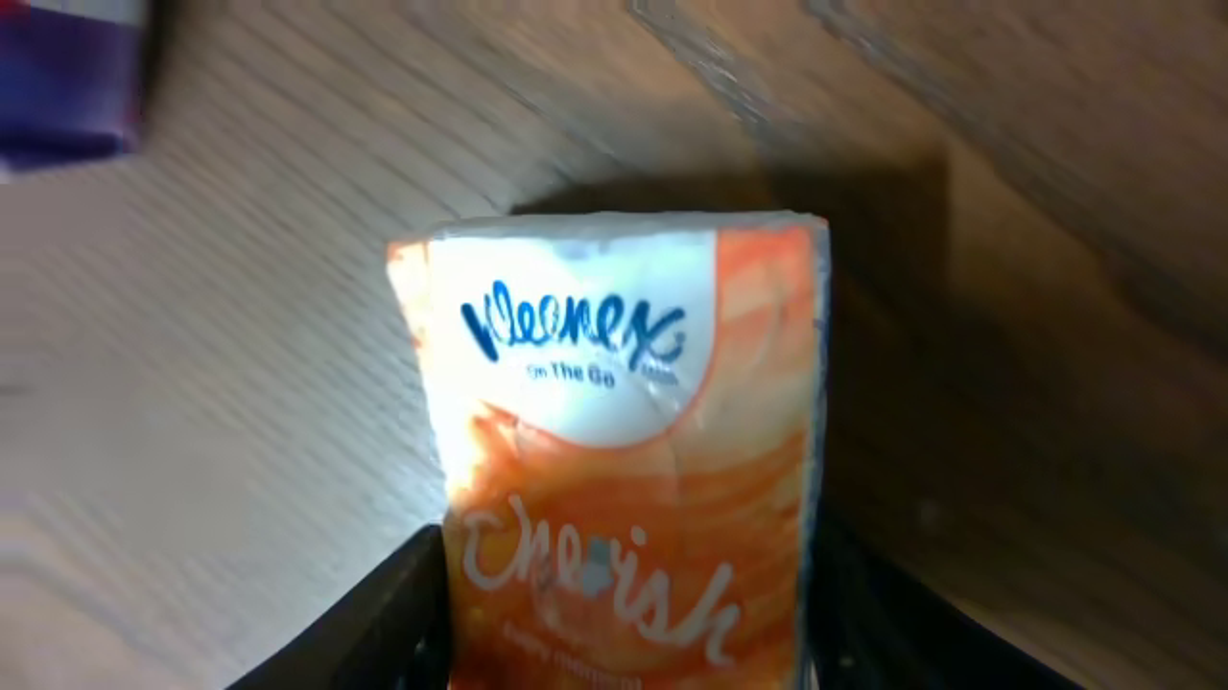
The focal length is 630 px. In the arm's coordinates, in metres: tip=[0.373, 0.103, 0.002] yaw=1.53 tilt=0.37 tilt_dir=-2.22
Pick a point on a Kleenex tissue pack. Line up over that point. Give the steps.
Kleenex tissue pack: at (624, 478)
Going straight down, the gripper lands at: (607, 570)
Offset right in the image: about 0.008 m
Offset up in the image: about 0.024 m
Image right, in the arm's axes = (cos(yaw), sin(yaw)) = (cos(1.53), sin(1.53)) = (0.041, 0.999)
Image up, in the arm's axes = (-sin(yaw), cos(yaw)) = (-0.999, 0.041)
Move = offset right * image right + offset up * image up = 0.008 * (0.041, 0.999) + 0.024 * (-0.999, 0.041) = (-0.024, 0.009) m
Goal = tip + move = (0.373, 0.103) + (-0.024, 0.009) = (0.349, 0.112) m
Length of the move = sqrt((-0.024)^2 + 0.009^2) = 0.026 m
Already lined up (within 0.02 m)? 0.026 >= 0.02, so no
